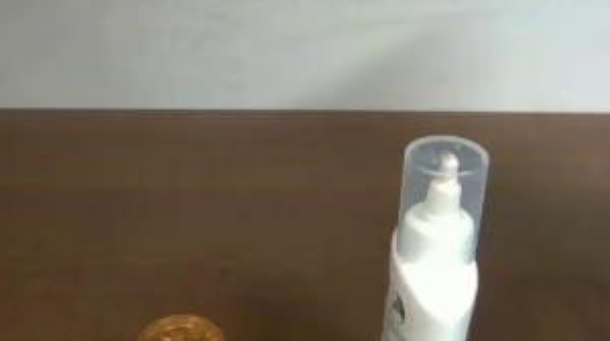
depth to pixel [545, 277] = 41.3 cm.
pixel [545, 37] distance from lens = 61.2 cm.
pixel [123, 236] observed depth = 43.9 cm.
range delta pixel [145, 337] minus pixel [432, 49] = -33.7 cm.
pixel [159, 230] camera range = 44.6 cm.
